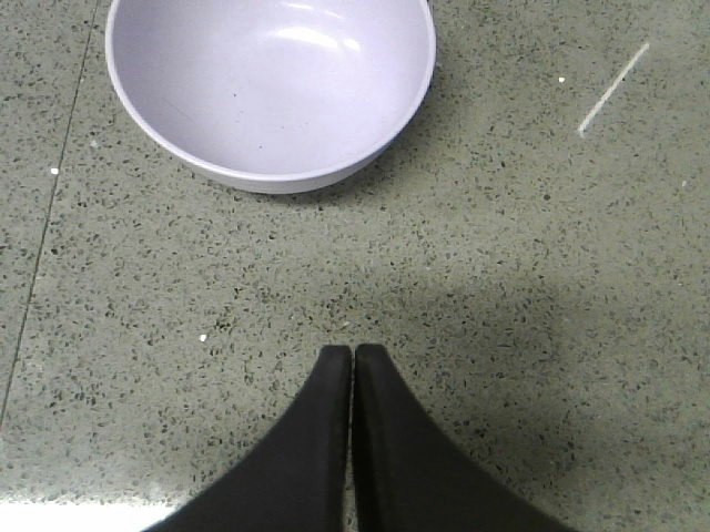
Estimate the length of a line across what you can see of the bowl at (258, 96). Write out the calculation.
Actual span ≈ 11.7 cm
Opposite edges: (119, 96), (423, 96)
Apparent span = 423 - 119 = 304 px
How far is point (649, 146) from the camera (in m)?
0.293
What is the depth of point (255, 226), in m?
0.260
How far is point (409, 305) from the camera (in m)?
0.254
